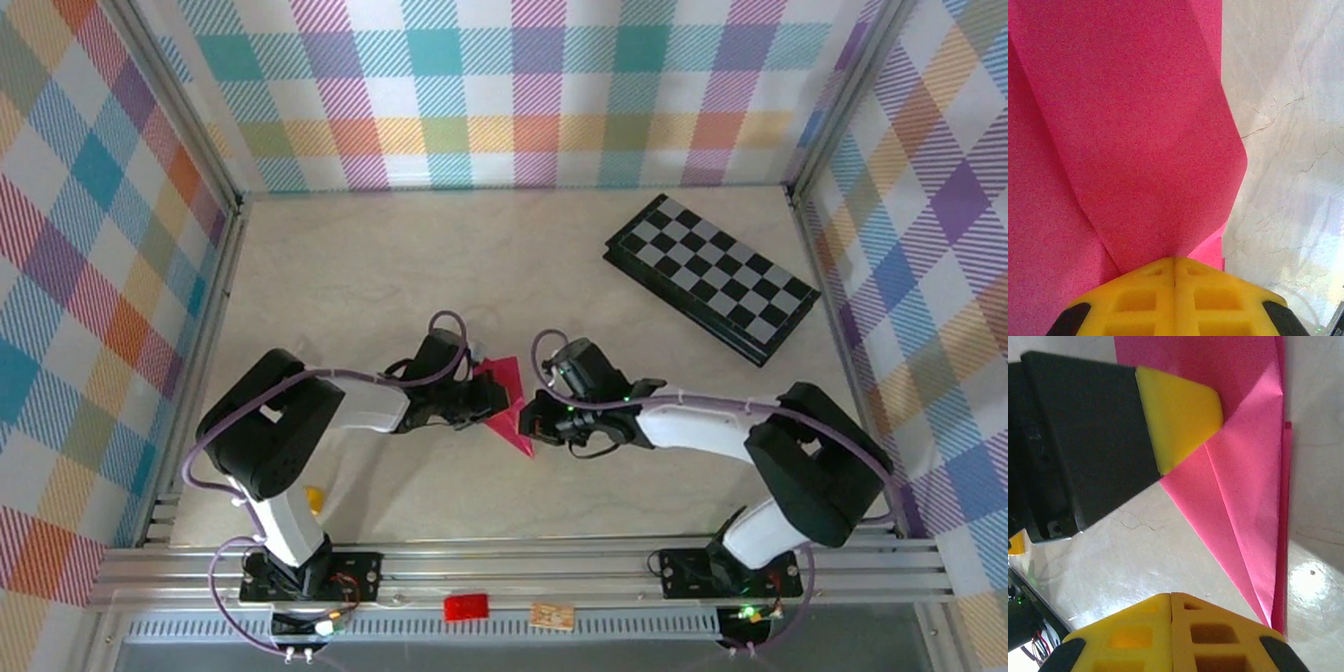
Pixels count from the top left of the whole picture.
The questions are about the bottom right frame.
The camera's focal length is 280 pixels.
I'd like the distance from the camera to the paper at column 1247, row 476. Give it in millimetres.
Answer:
113 mm
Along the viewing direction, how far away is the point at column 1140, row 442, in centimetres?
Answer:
8.7 cm
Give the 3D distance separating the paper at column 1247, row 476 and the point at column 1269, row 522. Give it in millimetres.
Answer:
20 mm
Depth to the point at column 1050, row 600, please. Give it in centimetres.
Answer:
32.7 cm
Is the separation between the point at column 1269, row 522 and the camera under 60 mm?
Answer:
no
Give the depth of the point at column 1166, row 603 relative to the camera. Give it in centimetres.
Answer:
8.1 cm
